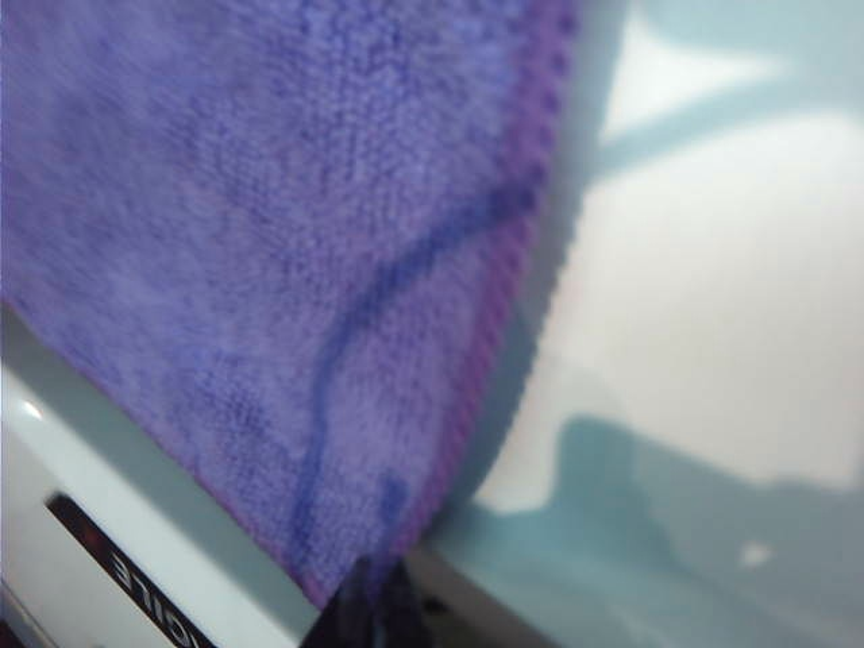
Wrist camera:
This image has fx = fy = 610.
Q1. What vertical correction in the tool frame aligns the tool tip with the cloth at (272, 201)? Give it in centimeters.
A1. Up 4.3 cm

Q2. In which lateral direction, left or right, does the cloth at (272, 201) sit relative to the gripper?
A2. Left

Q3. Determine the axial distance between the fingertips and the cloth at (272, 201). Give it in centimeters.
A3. 4.0 cm

